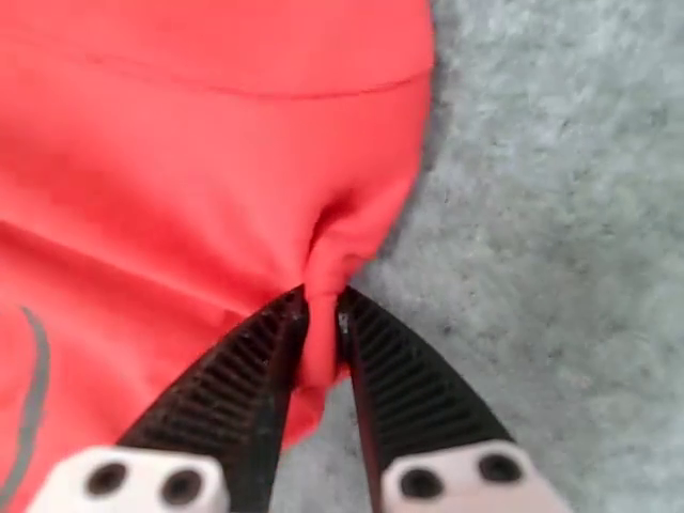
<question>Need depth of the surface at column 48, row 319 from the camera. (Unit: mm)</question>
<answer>128 mm</answer>
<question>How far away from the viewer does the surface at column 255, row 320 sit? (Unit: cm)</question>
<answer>11.3 cm</answer>
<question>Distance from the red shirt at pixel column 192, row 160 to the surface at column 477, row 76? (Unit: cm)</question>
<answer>6.6 cm</answer>
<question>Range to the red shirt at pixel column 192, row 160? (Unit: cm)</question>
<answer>11.2 cm</answer>
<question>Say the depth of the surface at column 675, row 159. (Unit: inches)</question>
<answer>4.4 in</answer>
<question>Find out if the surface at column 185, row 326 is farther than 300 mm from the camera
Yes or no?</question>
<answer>No</answer>
